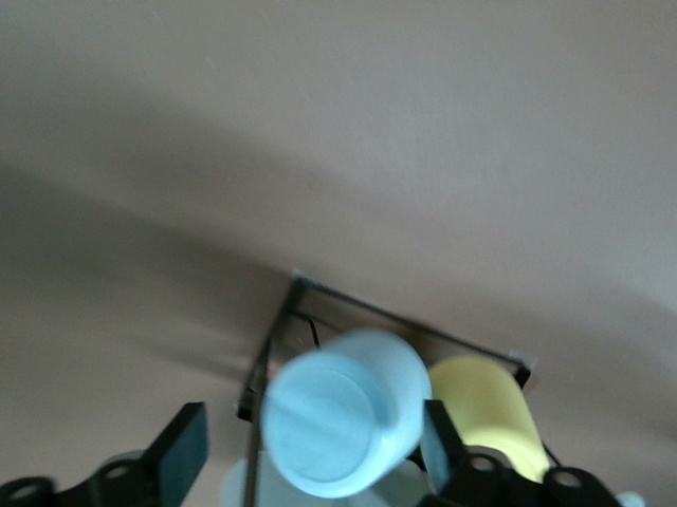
Q: How much further along its pointing direction must the tool tip go to reach the level of the cup at x=342, y=411?
A: 2.2 cm
Q: which way to nudge the arm for the cup at x=342, y=411, left or right
A: Right
